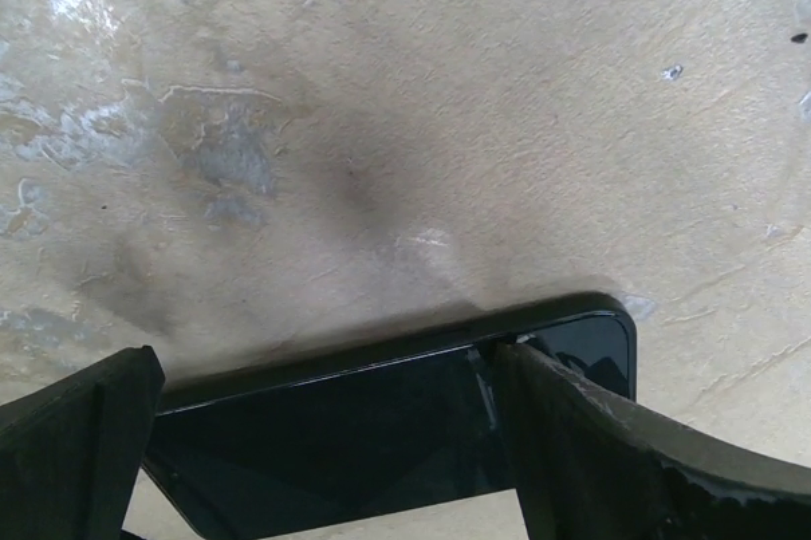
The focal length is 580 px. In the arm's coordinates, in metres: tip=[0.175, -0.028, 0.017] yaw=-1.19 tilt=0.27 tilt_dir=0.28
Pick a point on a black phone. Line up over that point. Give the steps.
Black phone: at (322, 441)
Where the gripper would land: (327, 330)
Offset right in the image ≈ -0.001 m
Offset up in the image ≈ -0.035 m
Image right, in the arm's axes = (cos(yaw), sin(yaw)) = (cos(-1.19), sin(-1.19)) = (0.372, -0.928)
Image up, in the arm's axes = (-sin(yaw), cos(yaw)) = (0.928, 0.372)
Move = offset right × image right + offset up × image up = -0.001 × (0.372, -0.928) + (-0.035) × (0.928, 0.372) = (-0.033, -0.012) m
Target = tip + move = (0.175, -0.028) + (-0.033, -0.012) = (0.142, -0.040) m
Distance to move = √((-0.033)² + (-0.012)²) = 0.035 m
Lined up before moving (within 0.02 m)? 0.035 ≥ 0.02, so no
